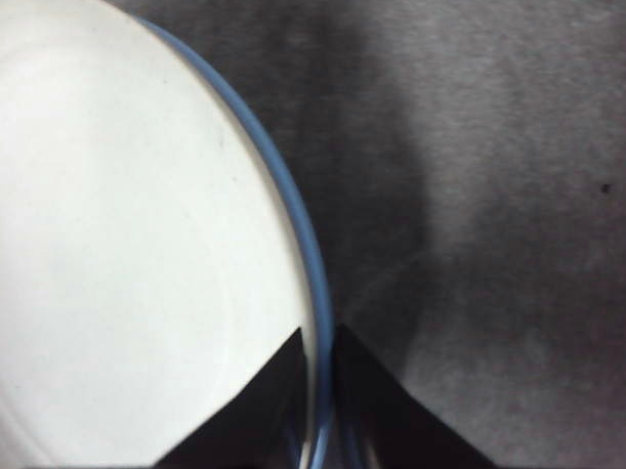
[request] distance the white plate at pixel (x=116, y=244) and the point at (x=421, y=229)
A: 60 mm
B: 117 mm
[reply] B
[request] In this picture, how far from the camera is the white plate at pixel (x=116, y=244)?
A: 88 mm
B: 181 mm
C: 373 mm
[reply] B
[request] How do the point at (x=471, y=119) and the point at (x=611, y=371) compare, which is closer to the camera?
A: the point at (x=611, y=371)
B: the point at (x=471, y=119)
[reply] A
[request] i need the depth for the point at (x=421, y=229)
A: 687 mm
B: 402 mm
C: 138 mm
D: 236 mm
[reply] C
